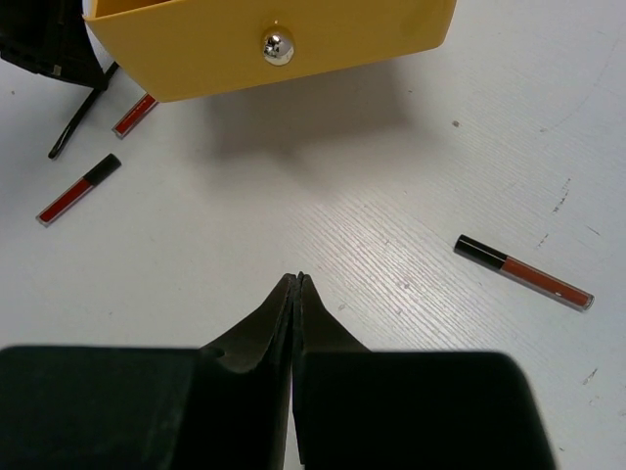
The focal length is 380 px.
Query: Can I get the width of the small metal knob?
(A) 19 mm
(B) 40 mm
Result: (A)
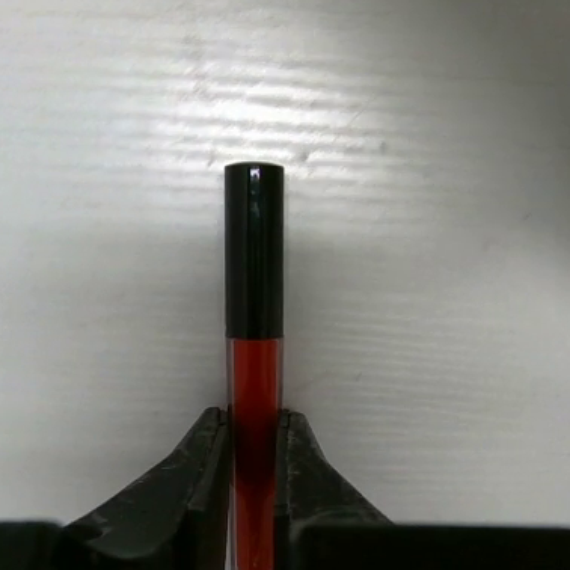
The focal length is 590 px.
Query: Can I get the width of the black cap, in mm?
Result: 13 mm
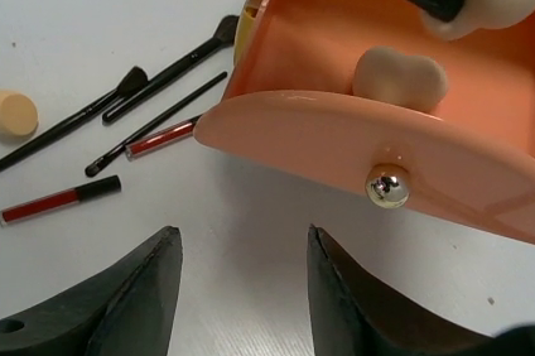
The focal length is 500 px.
Query: Can I get the width of the small silver knob, in mm?
Result: 20 mm
